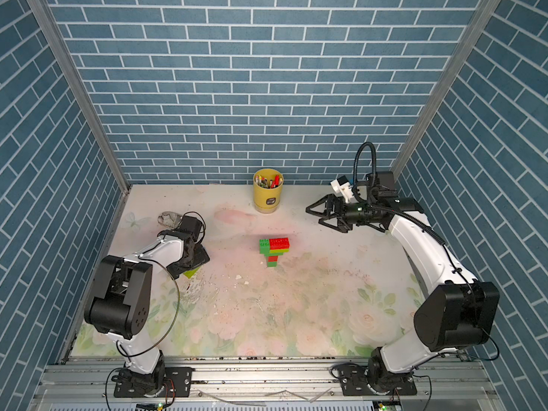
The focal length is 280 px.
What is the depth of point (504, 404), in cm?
71.9
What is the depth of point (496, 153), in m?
0.731
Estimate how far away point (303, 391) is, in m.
0.745
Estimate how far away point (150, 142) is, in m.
1.096
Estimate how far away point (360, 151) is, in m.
0.746
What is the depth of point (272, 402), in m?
0.728
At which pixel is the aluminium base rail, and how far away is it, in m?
(60, 381), 0.765 m
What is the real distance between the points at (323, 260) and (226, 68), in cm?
73.1
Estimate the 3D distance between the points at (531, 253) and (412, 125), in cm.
58.5
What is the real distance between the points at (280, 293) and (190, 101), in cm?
73.2
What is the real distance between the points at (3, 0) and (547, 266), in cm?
137.8
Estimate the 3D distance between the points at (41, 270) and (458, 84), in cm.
135.4
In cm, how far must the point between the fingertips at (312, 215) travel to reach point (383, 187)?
21.0
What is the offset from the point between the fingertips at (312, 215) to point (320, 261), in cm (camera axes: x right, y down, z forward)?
7.2, 17.1, 18.5
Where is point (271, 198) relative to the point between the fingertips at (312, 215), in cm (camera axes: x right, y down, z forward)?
-9.9, -6.0, 24.5
